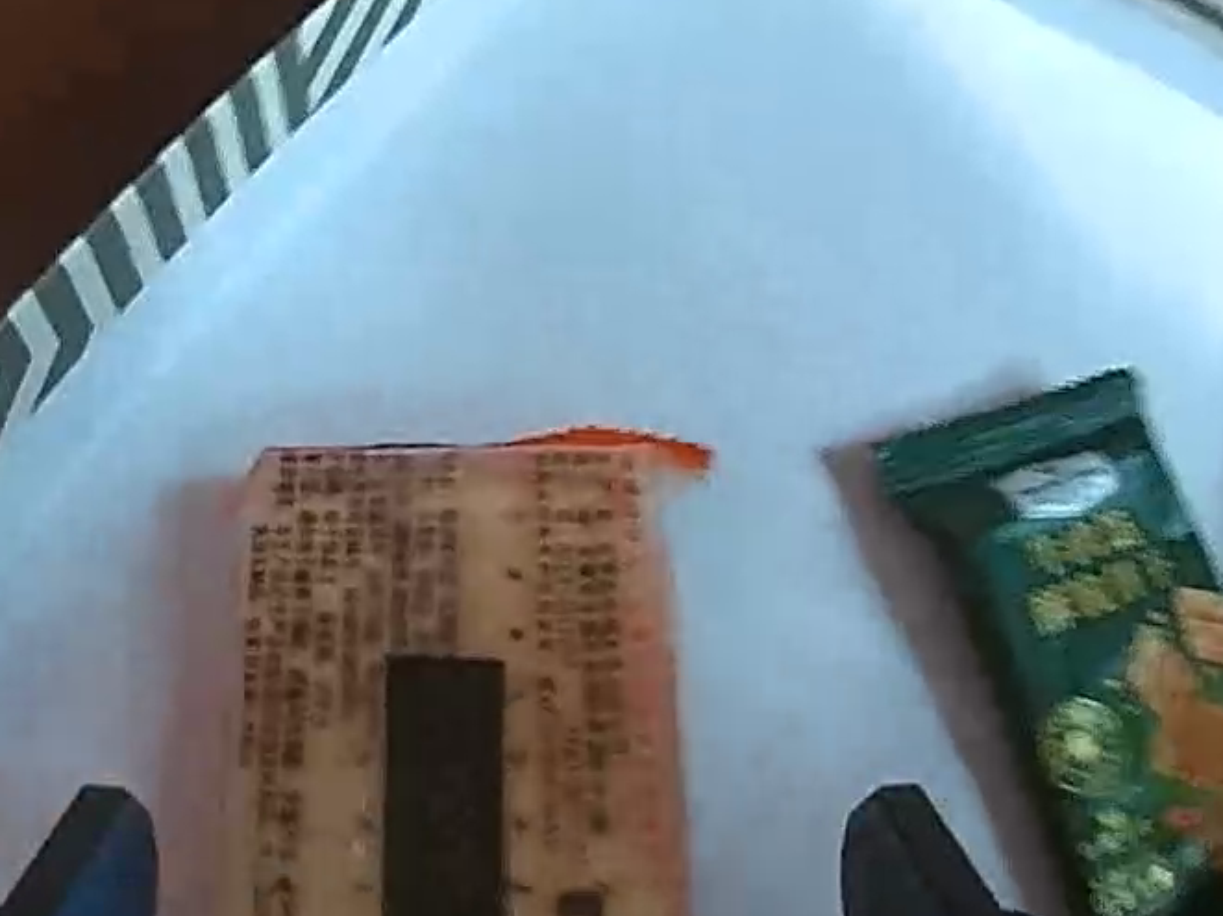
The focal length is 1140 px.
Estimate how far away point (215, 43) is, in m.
0.226
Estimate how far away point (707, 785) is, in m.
0.152
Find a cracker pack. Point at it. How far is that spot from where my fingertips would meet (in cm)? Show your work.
Where the fingertips would meet: at (493, 800), depth ≈ 13.1 cm
Cracker pack: at (450, 859), depth ≈ 12.7 cm
Ahead = object depth - fingertip depth = 12.7 - 13.1 = -0.4 cm
Right of the fingertips ≈ -0.5 cm
Down from the fingertips ≈ 0.6 cm
Straight-line distance = √(ahead² + right² + down²) = √((-0.4)² + (-0.5)² + 0.6²) = 0.9 cm
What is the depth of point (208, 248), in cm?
17.6
